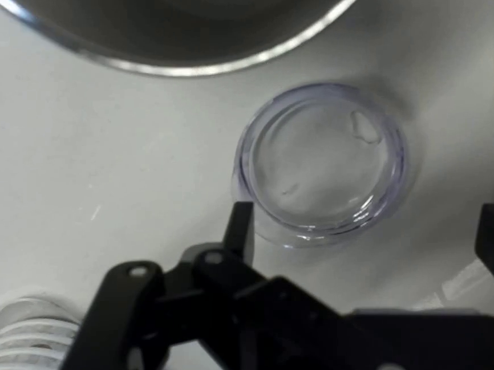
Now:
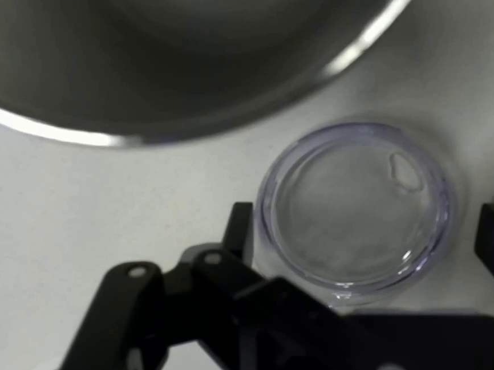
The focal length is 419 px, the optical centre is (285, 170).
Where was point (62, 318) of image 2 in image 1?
[34, 248]
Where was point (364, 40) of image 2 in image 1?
[328, 17]
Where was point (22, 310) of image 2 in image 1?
out of view
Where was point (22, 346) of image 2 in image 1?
out of view
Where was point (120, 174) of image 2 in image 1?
[102, 118]
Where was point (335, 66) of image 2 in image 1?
[303, 36]
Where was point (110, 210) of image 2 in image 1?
[89, 151]
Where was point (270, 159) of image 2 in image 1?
[241, 117]
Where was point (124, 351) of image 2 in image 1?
on the gripper
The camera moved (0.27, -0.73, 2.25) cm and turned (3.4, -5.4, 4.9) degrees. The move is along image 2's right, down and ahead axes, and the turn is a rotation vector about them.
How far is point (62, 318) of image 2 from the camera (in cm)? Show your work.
Same point in image 1: (34, 248)
Lens distortion: small
Corrected for the turn = (34, 248) rotated by (-3.4, 5.4, -4.9) degrees = (90, 288)
Shift in y = 288 - 318 = -30 px
Pixels from centre = 288 - 170 = 118 px
Depth = (focal length · move down - pixels from centre · move ahead) / shift = (419 · (-0.73) - 118 · 2.25) / (-30) = (-305.87 - 265.5) / (-30) = -571.37 / (-30) = 19.0 cm
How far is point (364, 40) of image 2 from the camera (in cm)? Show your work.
Same point in image 1: (328, 17)
Lens distortion: small
Corrected for the turn = (328, 17) rotated by (-3.4, 5.4, -4.9) degrees = (355, 38)
Shift in x = 355 - 364 = -9 px, too small to triangulate
Estimated depth ≈ 4.5 cm
